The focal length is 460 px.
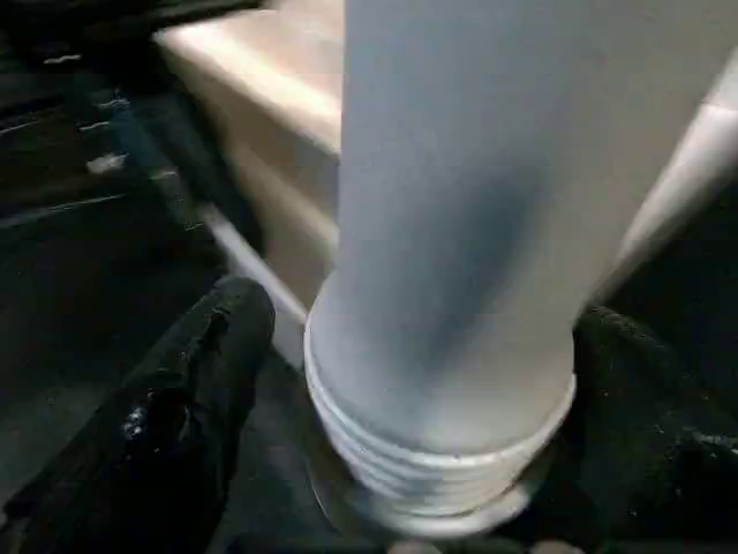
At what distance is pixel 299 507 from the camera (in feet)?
0.41

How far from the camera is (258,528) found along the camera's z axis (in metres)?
0.12

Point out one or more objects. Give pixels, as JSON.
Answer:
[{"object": "threaded leg", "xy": [461, 231]}]
